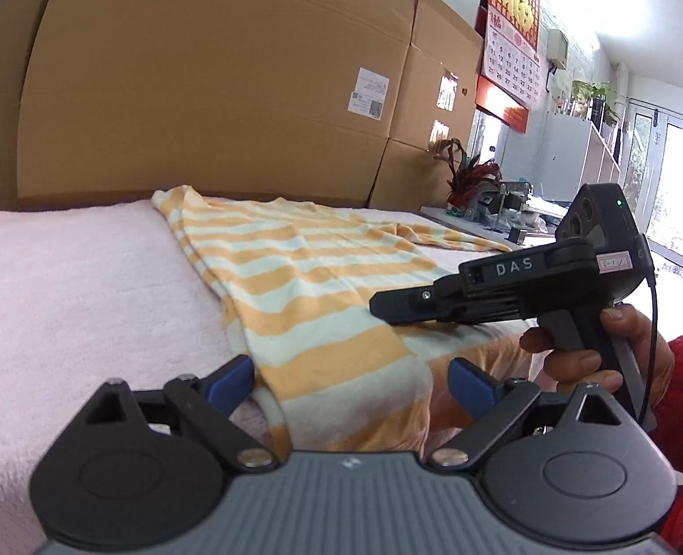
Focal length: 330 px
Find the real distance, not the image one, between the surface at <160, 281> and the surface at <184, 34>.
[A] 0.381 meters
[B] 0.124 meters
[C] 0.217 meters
A

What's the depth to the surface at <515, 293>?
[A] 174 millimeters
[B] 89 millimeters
A

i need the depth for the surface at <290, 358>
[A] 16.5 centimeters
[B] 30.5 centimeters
A

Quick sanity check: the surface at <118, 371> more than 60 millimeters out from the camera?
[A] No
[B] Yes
B

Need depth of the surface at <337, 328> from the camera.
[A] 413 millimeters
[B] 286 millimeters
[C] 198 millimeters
C

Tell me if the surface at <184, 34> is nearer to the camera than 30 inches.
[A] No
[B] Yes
B

